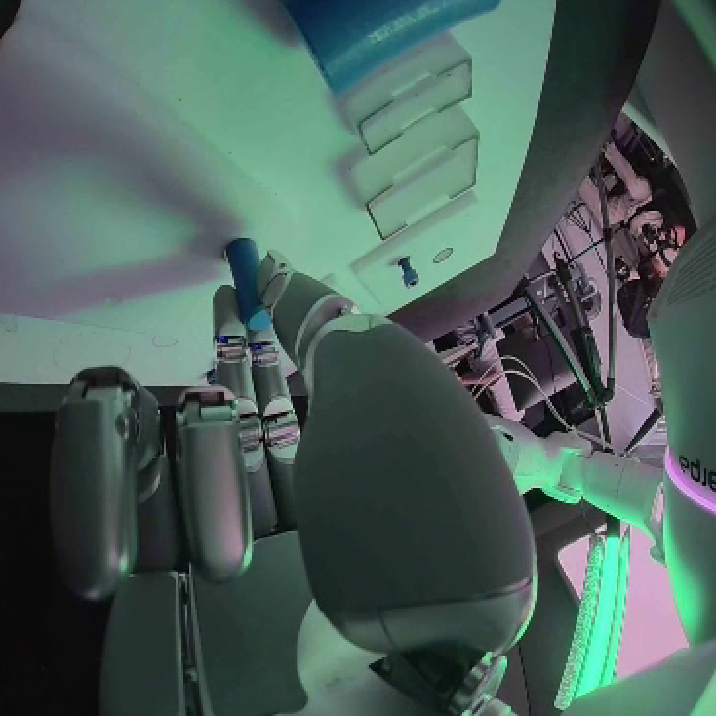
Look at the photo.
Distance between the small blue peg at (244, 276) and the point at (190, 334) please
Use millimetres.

Approx. 109 mm

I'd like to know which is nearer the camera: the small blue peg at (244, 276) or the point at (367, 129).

The point at (367, 129)

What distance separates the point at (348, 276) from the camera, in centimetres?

Approx. 22.6 cm

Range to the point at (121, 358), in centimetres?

Approx. 16.1 cm

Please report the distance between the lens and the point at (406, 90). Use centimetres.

Approx. 9.0 cm

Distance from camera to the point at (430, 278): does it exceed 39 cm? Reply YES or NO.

NO

